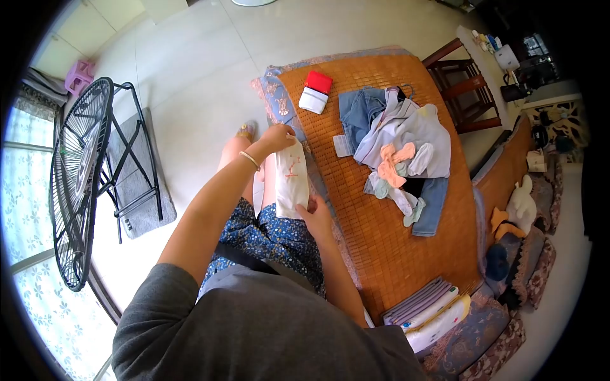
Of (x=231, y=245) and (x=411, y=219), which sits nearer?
(x=231, y=245)

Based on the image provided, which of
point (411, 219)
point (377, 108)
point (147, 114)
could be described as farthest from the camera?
point (147, 114)

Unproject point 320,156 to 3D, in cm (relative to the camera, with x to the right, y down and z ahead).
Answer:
(7.3, -12.1, 65.3)

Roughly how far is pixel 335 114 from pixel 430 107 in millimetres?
475

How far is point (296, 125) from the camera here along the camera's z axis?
64.4 centimetres

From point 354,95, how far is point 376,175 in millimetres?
290

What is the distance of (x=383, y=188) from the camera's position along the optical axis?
2.023 ft

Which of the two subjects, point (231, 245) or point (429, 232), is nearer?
point (231, 245)

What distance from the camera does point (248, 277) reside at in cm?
34.4

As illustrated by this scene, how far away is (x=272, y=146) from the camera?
441mm

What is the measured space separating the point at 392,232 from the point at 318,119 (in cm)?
52.0

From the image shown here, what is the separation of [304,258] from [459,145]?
107.0cm

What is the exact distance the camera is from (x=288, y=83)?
0.621 metres

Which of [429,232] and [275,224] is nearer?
[275,224]

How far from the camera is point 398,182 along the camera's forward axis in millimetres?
564

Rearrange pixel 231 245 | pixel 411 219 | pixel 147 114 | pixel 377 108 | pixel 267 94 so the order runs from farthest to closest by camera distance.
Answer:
pixel 147 114
pixel 411 219
pixel 267 94
pixel 377 108
pixel 231 245

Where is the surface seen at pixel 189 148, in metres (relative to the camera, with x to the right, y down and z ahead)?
(-0.683, -0.276, 1.072)

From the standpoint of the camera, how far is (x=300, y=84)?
0.618 metres

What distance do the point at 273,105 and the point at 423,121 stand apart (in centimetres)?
57.1

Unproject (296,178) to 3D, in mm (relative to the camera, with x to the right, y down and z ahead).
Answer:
(-5, -35, 519)

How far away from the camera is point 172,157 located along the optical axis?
100.8cm

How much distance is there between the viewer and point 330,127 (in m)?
0.637

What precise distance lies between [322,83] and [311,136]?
0.198 meters
